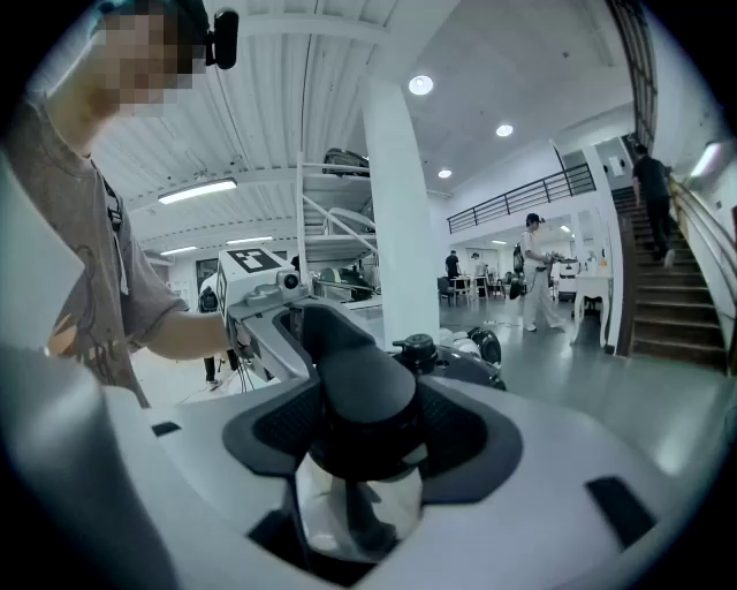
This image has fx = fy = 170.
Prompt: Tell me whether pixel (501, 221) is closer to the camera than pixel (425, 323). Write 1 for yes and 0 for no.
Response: 0

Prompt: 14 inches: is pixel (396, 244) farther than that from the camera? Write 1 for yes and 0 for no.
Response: 1

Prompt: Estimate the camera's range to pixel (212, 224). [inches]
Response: 128.9 inches

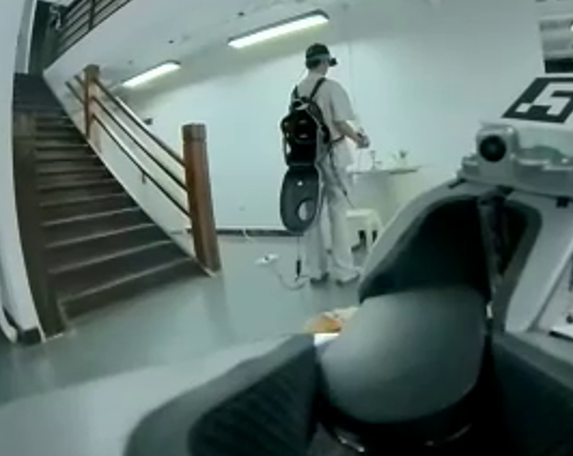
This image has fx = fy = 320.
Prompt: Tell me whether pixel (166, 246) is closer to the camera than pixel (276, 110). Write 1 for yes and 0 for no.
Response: 1

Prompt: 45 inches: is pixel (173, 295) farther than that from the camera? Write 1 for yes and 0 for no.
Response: 1

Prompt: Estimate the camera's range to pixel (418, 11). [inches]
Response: 101.2 inches

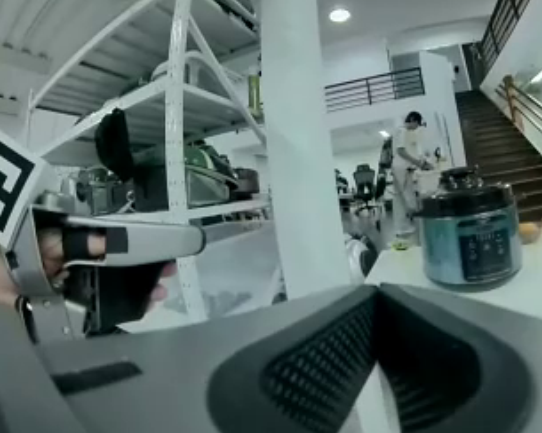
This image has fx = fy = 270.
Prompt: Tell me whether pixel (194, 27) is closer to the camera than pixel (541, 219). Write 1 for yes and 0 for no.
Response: 1

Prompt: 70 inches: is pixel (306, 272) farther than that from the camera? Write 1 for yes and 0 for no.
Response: 0

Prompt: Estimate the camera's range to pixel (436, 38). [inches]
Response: 209.2 inches

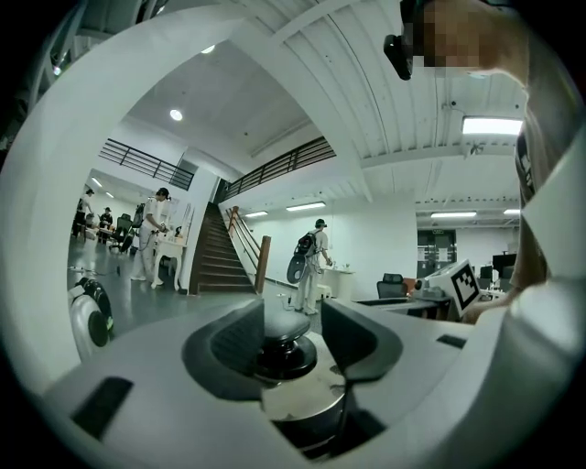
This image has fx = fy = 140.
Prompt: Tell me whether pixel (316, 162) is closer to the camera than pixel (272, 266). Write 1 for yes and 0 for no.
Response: 1

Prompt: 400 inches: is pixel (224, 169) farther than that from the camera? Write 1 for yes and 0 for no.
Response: 0

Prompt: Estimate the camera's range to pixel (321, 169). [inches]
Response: 98.4 inches

